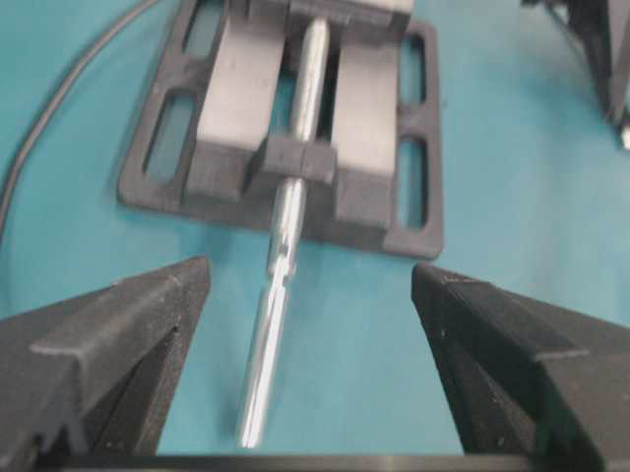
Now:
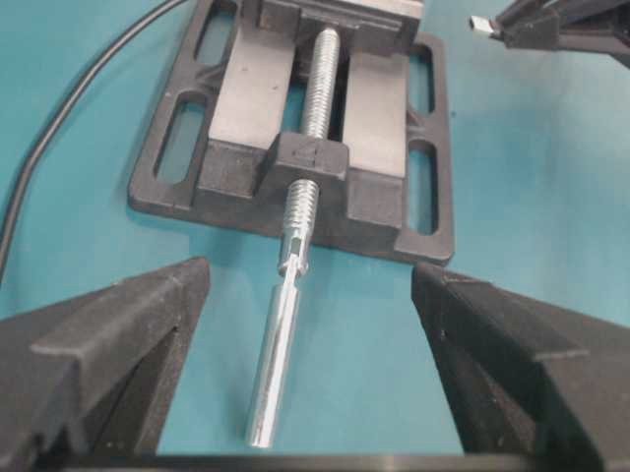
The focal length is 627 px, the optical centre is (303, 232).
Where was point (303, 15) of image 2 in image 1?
[292, 8]
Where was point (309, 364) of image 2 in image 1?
[299, 362]
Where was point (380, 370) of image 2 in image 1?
[369, 366]
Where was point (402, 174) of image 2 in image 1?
[391, 171]
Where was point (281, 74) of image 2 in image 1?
[269, 69]
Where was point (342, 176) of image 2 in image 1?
[329, 179]
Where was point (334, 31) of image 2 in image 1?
[323, 26]
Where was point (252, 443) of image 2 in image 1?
[242, 442]
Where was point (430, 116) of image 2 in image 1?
[422, 107]
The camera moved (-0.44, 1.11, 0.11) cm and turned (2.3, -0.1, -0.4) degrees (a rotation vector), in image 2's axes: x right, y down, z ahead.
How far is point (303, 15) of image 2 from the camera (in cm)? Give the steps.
Match in image 1: (292, 8)
Lens distortion: small
Without the rotation = (292, 8) rotated by (-2.3, 0.1, 0.4) degrees = (295, 36)
Parallax in y = 36 − 15 = 21 px
Pixels from centre = 36 − 232 = -196 px
Depth = (focal length × move down − pixels from centre × move ahead) / parallax = (627 × 1.11 − (-196) × 0.11) / 21 = (695.97 − (-21.56)) / 21 = 717.53 / 21 = 34.2 cm
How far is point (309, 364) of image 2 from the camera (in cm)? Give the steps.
Match in image 1: (299, 362)
Lens distortion: small
Without the rotation = (299, 362) rotated by (-2.3, 0.1, 0.4) degrees = (299, 388)
Parallax in y = 388 − 364 = 24 px
Pixels from centre = 388 − 232 = 156 px
Depth = (focal length × move down − pixels from centre × move ahead) / parallax = (627 × 1.11 − 156 × 0.11) / 24 = (695.97 − 17.16) / 24 = 678.81 / 24 = 28.3 cm
